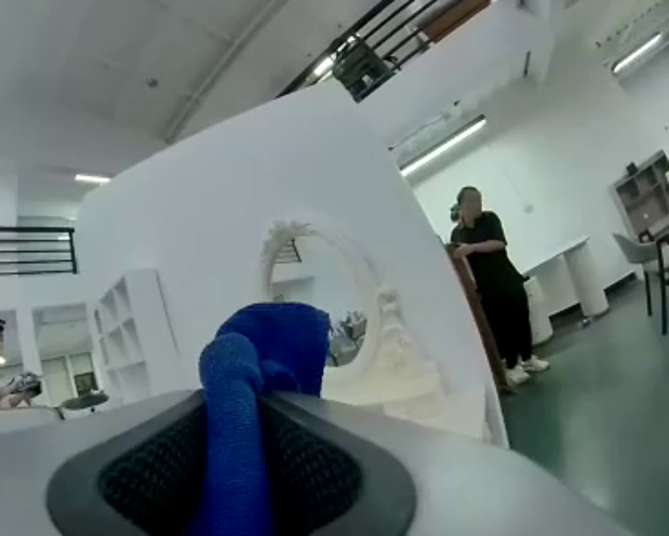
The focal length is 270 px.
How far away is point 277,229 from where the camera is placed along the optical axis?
1.14 metres

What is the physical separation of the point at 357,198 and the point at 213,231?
822 millimetres

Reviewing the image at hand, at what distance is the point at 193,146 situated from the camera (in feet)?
4.76

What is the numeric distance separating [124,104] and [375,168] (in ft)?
16.62

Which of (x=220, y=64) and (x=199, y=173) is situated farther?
(x=220, y=64)

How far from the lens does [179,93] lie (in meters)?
3.88

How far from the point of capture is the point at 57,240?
257.4cm

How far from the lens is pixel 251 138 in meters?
1.25

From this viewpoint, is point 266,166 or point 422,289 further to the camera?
point 266,166

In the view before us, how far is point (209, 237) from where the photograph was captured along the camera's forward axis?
55.73 inches

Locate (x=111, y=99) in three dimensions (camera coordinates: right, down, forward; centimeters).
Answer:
(-357.1, -296.9, 311.0)

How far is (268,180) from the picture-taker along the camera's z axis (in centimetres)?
122.1

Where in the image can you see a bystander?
[488, 275]

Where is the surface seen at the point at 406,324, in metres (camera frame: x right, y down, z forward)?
(0.254, 0.195, 0.999)

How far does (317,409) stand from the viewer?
0.296 feet

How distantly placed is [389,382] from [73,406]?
2887 mm

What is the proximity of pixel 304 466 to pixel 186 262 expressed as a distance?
5.583ft

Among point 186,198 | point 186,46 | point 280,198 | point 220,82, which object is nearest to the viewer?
point 280,198
